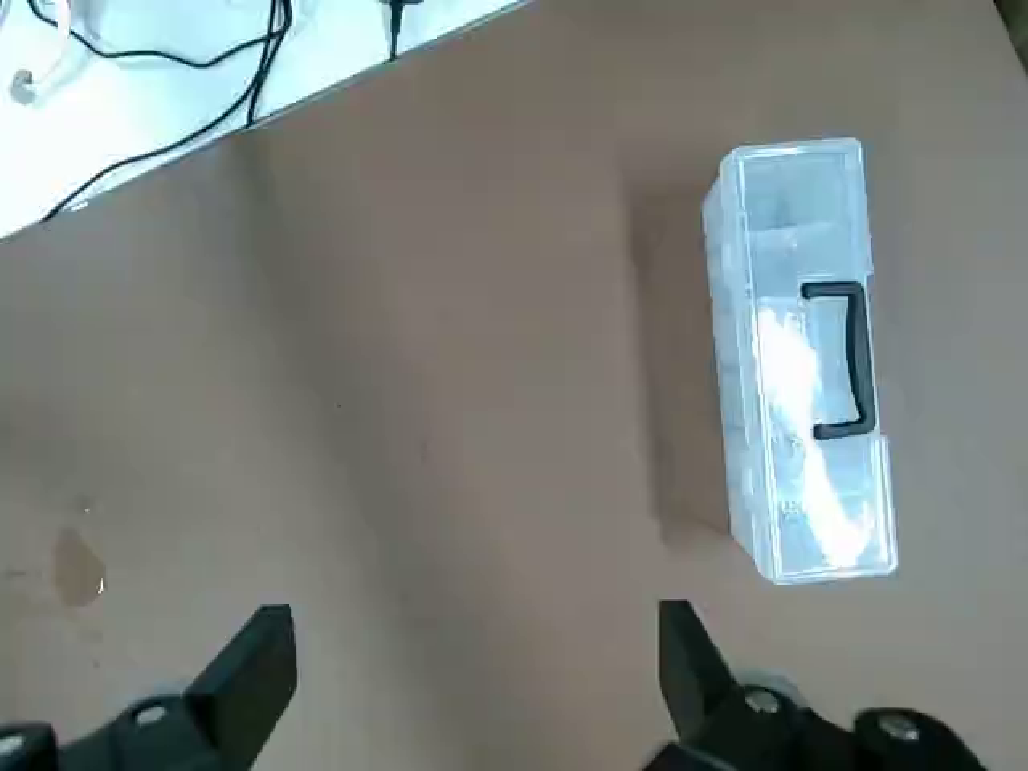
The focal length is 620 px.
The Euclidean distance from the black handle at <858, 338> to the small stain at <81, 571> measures 79.1 cm.
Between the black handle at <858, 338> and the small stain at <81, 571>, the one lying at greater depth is the small stain.
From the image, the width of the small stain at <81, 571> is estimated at 5.6 cm.
